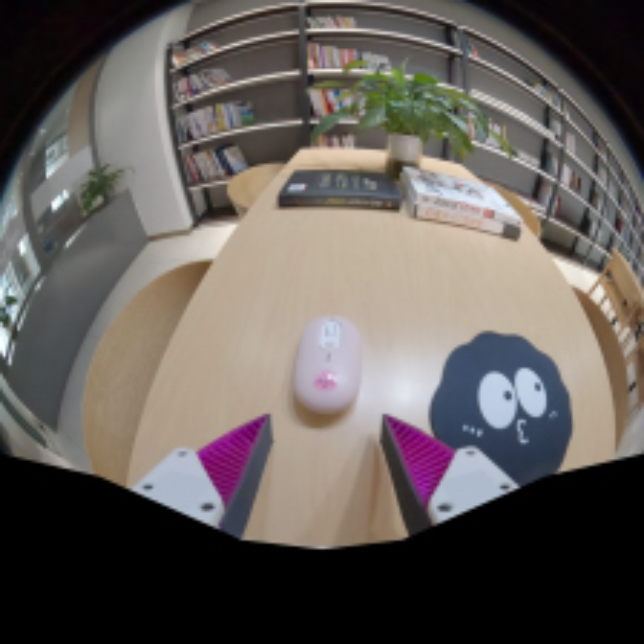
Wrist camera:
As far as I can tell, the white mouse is 8.3 inches from the camera.
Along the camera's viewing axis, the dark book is 18.0 inches out.
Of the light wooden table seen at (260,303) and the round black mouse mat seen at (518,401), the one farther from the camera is the light wooden table.
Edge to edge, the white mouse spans 2.3 inches.
